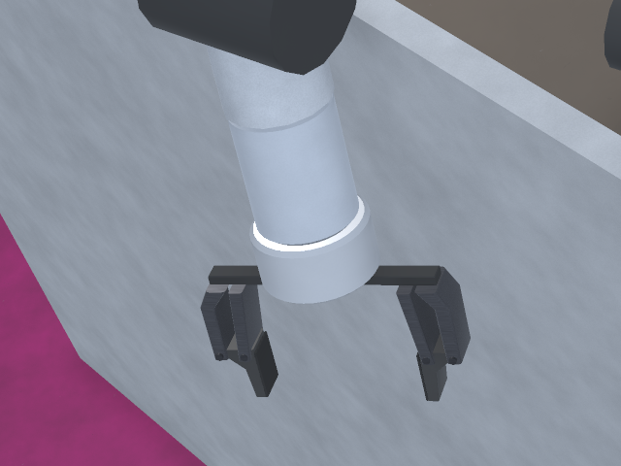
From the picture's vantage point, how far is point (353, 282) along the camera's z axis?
3.646ft

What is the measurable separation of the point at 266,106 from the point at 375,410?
1.812ft

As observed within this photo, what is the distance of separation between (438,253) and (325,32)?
0.239m

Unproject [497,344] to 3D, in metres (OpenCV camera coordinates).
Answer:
(0.113, 0.067, 1.267)

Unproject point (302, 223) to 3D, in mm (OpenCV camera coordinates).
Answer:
(-4, -5, 1090)

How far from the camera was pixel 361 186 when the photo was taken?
4.137 ft

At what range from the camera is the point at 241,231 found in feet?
4.962

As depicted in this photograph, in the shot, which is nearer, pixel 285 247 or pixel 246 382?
pixel 285 247

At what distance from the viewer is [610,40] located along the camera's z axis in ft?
4.654

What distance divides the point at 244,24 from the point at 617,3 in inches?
18.64

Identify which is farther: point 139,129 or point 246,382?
point 246,382

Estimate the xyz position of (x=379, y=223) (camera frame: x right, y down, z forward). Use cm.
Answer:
(4.2, -0.6, 128.0)

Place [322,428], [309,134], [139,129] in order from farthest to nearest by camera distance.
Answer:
[322,428] → [139,129] → [309,134]

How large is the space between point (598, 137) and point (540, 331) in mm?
217

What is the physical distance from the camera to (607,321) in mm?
1115

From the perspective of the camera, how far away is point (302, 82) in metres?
1.048

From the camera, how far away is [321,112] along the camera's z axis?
106.5 centimetres

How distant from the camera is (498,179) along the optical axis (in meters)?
1.097

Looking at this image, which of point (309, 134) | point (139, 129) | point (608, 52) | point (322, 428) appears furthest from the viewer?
point (322, 428)

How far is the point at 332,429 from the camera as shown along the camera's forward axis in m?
1.693

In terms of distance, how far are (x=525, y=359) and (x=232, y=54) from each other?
0.314m

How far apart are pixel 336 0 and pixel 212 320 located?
0.219m

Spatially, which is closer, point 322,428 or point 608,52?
point 608,52
